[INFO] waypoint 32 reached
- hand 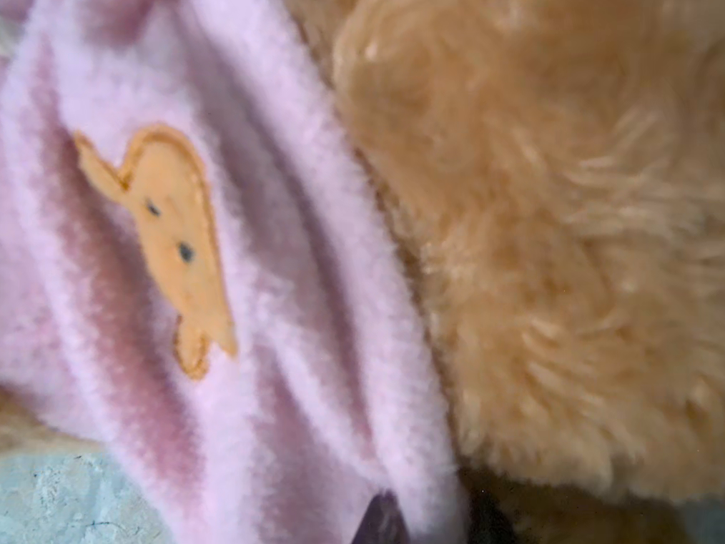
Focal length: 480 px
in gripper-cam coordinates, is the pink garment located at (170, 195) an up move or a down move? up
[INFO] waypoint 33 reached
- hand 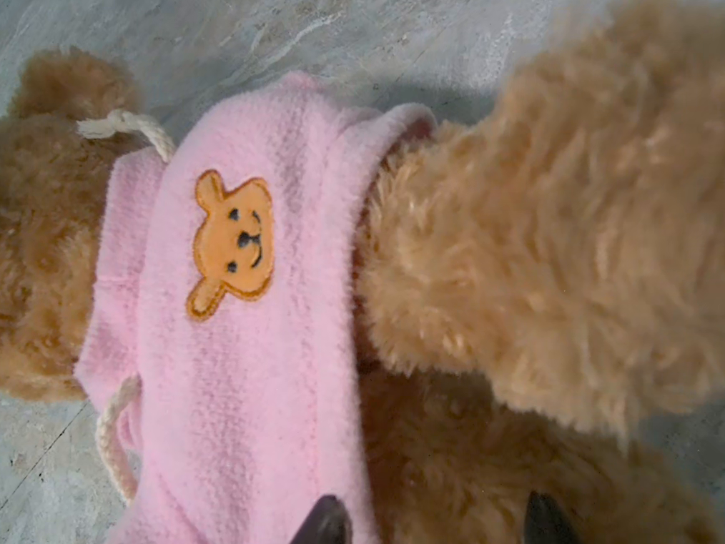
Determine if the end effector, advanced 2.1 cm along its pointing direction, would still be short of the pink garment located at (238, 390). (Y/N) Y
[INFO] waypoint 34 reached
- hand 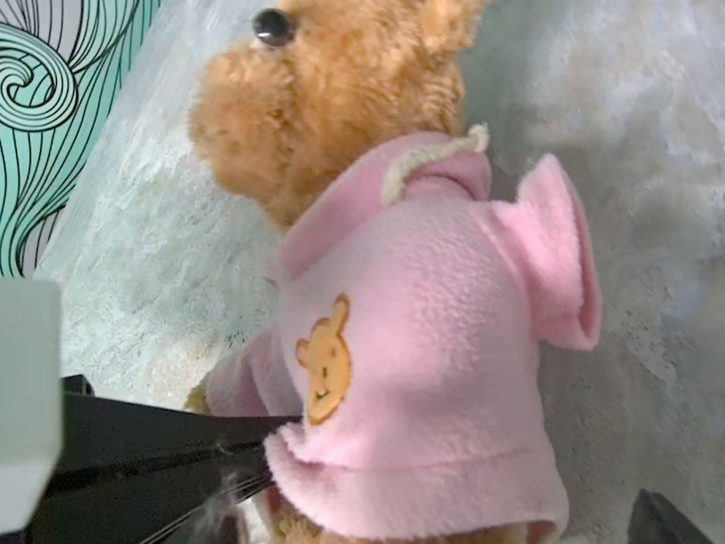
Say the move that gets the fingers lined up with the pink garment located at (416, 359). 0.2 cm left, 0.9 cm up
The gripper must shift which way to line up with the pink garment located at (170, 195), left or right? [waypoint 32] left
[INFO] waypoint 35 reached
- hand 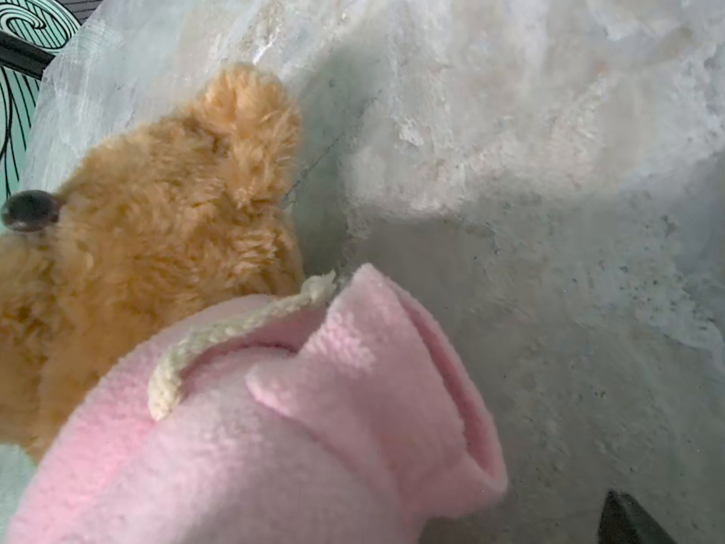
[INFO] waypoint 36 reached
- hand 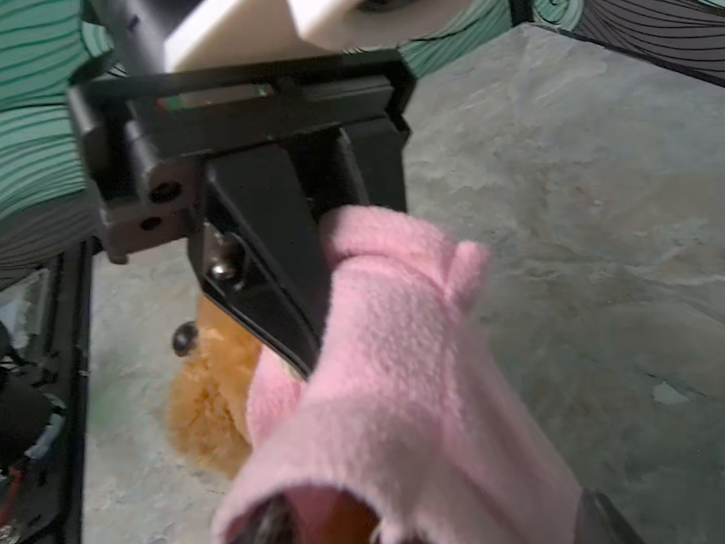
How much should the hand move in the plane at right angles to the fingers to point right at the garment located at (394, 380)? 0.6 cm left, 2.2 cm up
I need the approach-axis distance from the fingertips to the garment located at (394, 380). 1.3 cm
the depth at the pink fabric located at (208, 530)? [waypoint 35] 7.8 cm
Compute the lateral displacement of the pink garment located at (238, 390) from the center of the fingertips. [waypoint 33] 5.0 cm left
